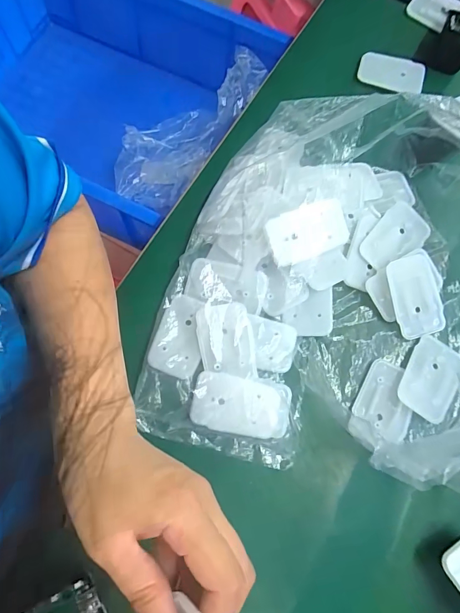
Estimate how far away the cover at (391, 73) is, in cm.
40.7
